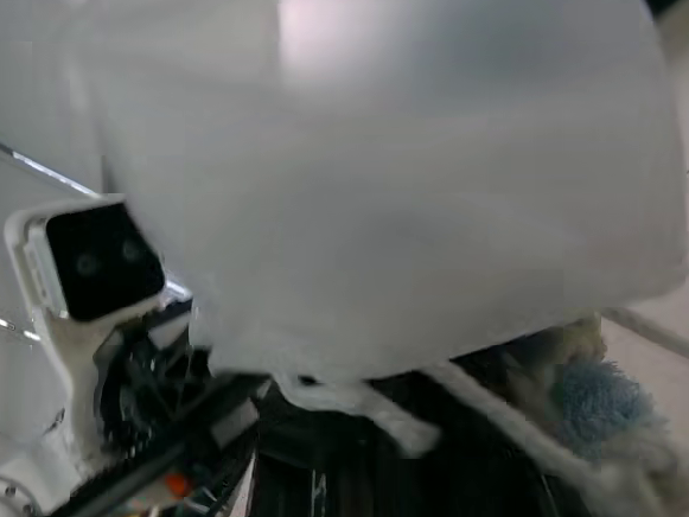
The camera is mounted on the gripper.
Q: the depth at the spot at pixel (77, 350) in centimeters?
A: About 15.8cm
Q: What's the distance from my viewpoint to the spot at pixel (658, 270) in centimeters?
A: About 9.7cm
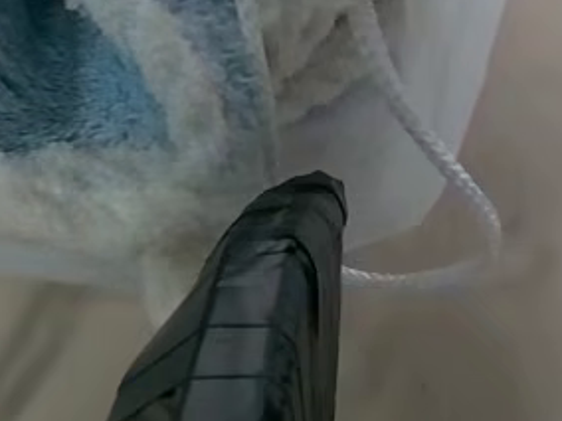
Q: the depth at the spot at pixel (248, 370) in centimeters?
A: About 6.4cm
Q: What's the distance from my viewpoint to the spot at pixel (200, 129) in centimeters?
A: About 8.4cm
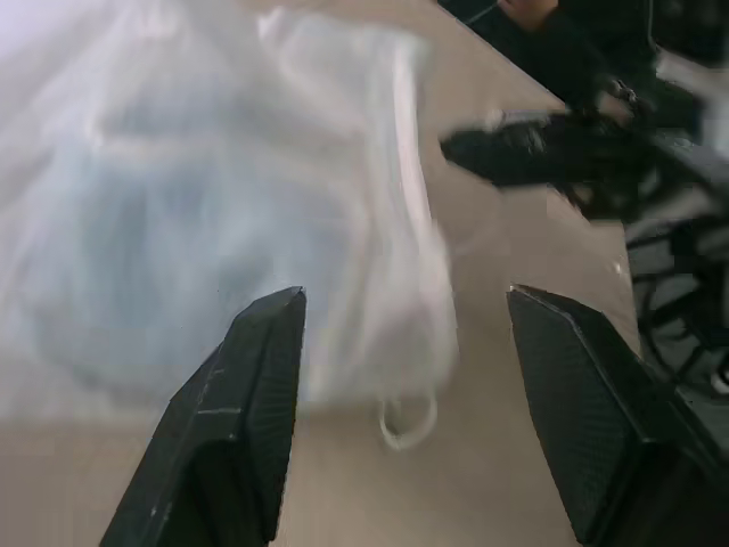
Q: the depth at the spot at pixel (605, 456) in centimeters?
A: About 6.3cm
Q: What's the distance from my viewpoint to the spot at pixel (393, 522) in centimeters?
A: About 17.3cm
